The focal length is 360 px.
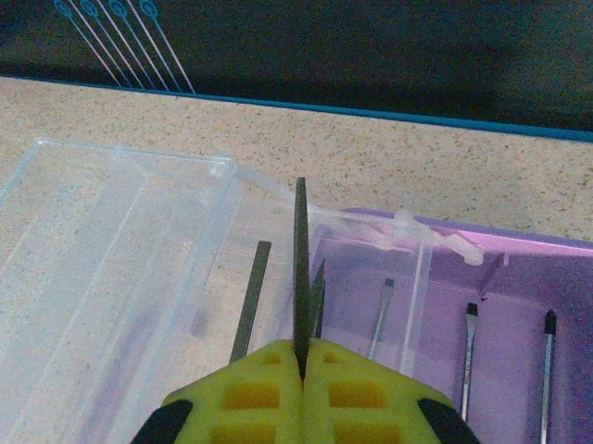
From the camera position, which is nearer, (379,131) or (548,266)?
(548,266)

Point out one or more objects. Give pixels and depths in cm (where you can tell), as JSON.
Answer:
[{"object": "thin dark shaft", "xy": [301, 250]}, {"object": "blue strip", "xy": [417, 118], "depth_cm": 32.1}]

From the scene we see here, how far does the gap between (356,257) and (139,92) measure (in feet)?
1.17

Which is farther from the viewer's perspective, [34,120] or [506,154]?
[34,120]

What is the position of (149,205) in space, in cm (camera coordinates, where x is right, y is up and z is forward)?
(-7.4, 1.0, 18.1)

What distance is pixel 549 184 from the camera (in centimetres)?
25.8

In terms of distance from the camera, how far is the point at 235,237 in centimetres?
20.3

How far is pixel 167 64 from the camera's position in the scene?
38.0 cm

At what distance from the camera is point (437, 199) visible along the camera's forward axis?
0.27 m

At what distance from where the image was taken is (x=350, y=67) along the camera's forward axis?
1.007 ft

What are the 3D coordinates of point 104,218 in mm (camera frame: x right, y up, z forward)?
(-91, 3, 169)

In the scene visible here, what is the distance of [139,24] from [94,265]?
11.14 inches

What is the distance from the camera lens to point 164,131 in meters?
0.37

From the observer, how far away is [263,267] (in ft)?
0.62

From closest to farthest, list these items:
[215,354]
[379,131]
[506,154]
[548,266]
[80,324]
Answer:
1. [80,324]
2. [548,266]
3. [215,354]
4. [506,154]
5. [379,131]

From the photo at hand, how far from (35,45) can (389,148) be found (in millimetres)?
439

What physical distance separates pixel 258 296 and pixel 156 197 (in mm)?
72

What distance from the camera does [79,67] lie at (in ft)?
1.44
